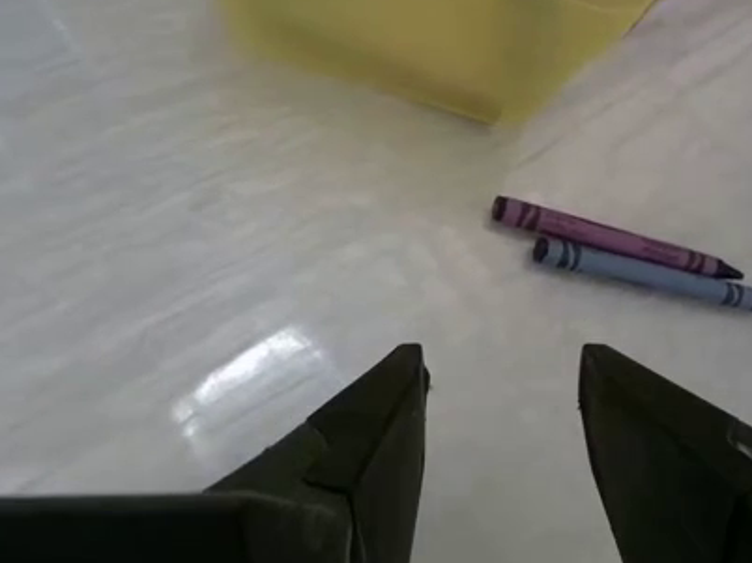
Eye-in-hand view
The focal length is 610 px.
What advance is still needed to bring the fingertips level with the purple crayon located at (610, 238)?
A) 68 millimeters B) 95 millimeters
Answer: B
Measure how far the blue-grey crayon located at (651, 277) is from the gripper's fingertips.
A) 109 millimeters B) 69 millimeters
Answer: A
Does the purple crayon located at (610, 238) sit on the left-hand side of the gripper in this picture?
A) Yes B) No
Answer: B
